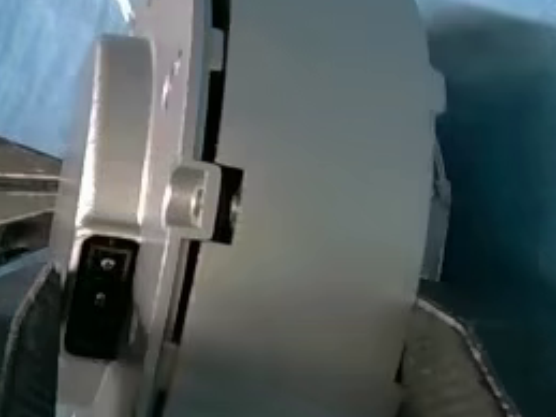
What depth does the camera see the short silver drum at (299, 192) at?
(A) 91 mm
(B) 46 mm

(A)

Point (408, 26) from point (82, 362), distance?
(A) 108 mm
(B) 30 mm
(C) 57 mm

(C)

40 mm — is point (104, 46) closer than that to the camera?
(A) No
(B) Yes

(A)

